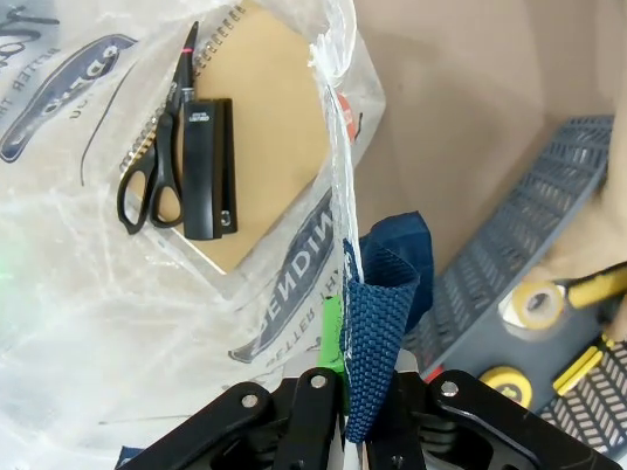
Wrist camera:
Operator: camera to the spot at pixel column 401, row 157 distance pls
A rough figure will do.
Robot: 346 millimetres
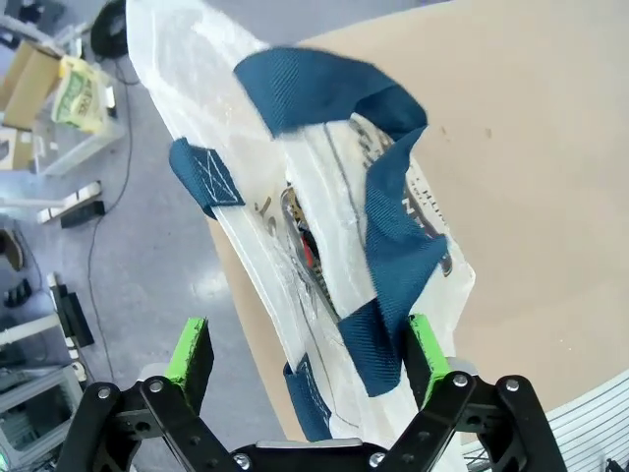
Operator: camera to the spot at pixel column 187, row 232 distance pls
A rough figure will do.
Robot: 1528 millimetres
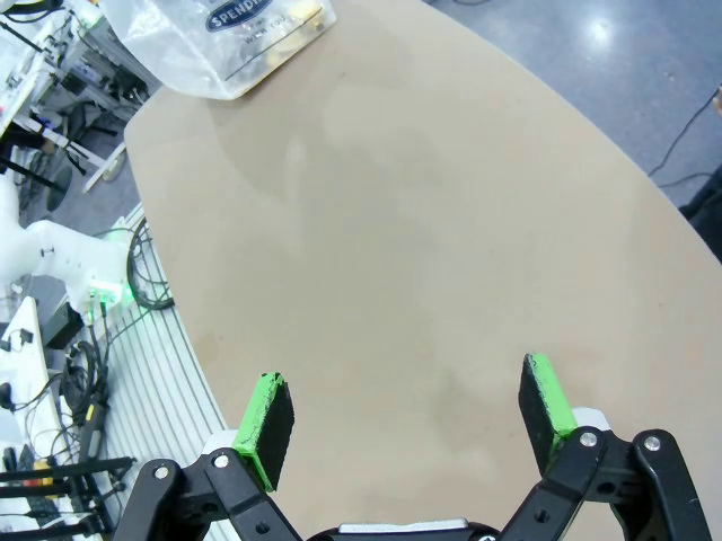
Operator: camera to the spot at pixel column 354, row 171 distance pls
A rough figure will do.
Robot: 527 millimetres
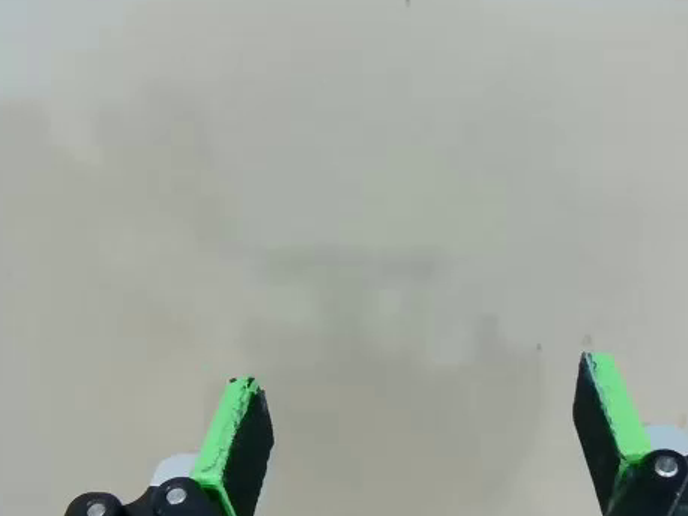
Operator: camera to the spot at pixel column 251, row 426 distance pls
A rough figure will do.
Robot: 122 millimetres
